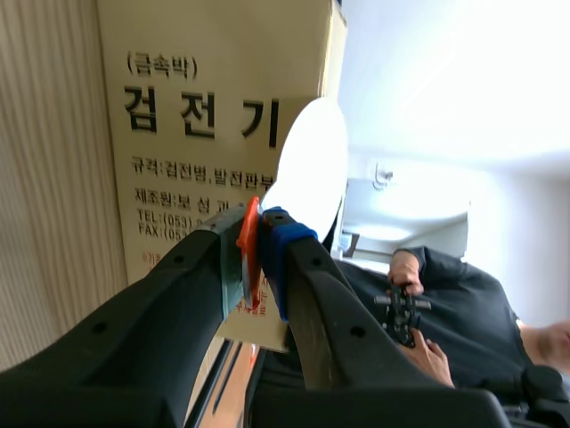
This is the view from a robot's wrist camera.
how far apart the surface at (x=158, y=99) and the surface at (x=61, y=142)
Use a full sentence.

The real-world distance between the surface at (x=158, y=99) and the surface at (x=61, y=142) is approximately 4.4 cm.

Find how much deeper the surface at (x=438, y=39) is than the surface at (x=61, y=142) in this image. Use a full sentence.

The surface at (x=438, y=39) is farther from the camera than the surface at (x=61, y=142) by 135.0 cm.

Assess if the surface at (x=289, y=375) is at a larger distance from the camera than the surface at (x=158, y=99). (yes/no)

Yes

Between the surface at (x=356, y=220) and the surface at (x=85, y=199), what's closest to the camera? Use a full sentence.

Out of the surface at (x=356, y=220) and the surface at (x=85, y=199), closest to the camera is the surface at (x=85, y=199).

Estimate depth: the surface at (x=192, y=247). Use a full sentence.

Along the camera's viewing axis, the surface at (x=192, y=247) is 8.7 cm out.

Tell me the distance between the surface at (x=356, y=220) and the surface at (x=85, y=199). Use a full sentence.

In the real scene, the surface at (x=356, y=220) and the surface at (x=85, y=199) are separated by 324.5 cm, point to point.

